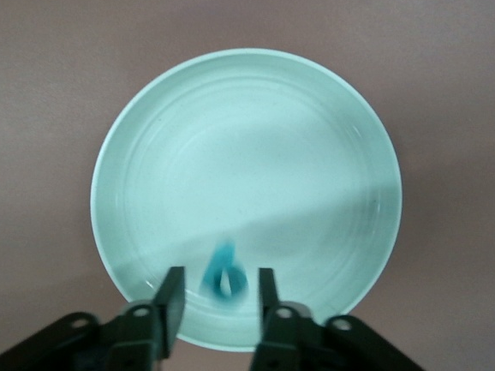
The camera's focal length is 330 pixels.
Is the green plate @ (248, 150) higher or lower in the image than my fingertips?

higher

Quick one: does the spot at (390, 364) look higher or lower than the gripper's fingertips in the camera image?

lower

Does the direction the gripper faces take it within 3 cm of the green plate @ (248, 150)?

no

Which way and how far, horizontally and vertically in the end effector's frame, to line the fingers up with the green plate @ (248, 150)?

1.4 cm right, 6.3 cm up

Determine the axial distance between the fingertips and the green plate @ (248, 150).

6.9 cm

